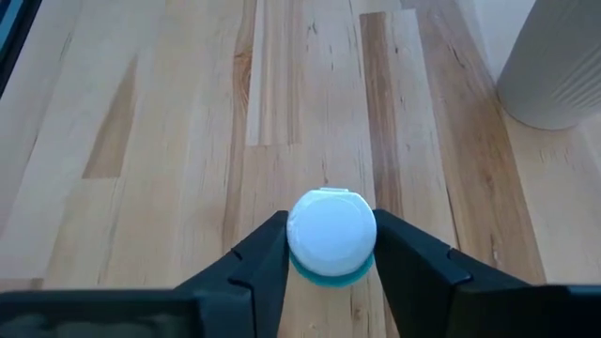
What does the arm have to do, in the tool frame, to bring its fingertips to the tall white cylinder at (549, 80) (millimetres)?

119 mm right; 44 mm up; 70 mm forward

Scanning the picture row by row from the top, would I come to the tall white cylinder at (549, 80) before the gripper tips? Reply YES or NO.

YES

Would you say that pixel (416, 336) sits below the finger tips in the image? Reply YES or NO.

YES

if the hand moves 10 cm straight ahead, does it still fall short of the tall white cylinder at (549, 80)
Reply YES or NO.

NO

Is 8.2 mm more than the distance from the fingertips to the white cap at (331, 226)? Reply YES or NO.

NO

